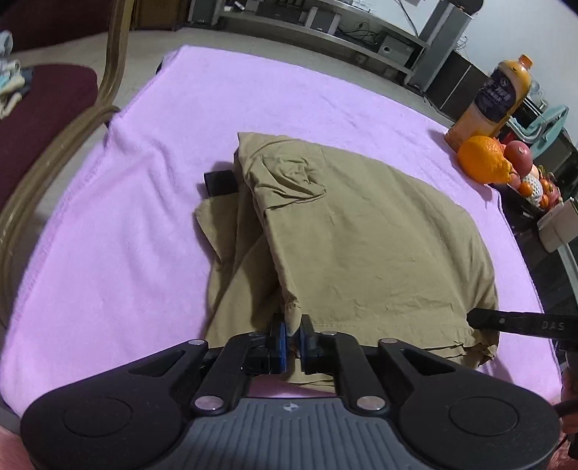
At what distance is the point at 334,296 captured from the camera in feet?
0.532

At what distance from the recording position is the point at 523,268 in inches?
13.99

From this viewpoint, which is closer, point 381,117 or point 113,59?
point 113,59

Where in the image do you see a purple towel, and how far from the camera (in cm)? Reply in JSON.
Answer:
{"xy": [134, 216], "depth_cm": 19.5}

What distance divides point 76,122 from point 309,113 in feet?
1.009

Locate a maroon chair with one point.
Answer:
(37, 117)

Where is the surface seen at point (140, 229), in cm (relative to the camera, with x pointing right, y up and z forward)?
(-11.3, 0.6, 19.0)

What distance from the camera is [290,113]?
355 millimetres

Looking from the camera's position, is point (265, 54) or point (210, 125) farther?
point (265, 54)

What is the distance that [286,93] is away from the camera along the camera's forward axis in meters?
0.393

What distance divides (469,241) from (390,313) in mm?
142

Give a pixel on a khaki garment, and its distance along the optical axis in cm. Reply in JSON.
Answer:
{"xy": [365, 232], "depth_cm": 19.7}

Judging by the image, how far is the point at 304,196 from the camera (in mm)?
181

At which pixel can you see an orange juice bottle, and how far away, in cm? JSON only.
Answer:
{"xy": [491, 102], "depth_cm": 39.7}

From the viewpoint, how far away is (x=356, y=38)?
1.867m

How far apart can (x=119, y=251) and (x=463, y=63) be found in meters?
2.590

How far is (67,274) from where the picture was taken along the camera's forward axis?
0.150 meters

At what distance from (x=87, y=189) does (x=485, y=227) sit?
20.72 inches

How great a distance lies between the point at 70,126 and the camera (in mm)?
216

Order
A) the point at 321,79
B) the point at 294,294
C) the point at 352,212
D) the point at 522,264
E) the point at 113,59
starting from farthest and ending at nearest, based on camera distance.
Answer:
the point at 321,79 → the point at 522,264 → the point at 113,59 → the point at 352,212 → the point at 294,294

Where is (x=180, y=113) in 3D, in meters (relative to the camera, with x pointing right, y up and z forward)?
(-0.128, 0.146, 0.289)
